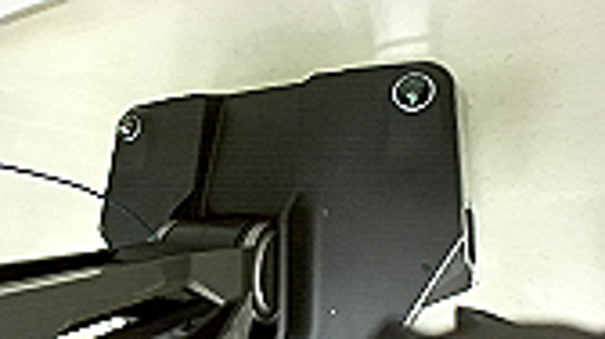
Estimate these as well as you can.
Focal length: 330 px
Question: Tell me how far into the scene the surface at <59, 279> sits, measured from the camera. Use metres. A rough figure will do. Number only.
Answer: 0.23

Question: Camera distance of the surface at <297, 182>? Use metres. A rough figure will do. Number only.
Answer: 0.49

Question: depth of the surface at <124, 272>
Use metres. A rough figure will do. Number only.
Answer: 0.28

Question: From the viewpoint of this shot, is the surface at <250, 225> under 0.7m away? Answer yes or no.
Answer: Yes.

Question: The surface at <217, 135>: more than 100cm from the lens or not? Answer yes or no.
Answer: No.

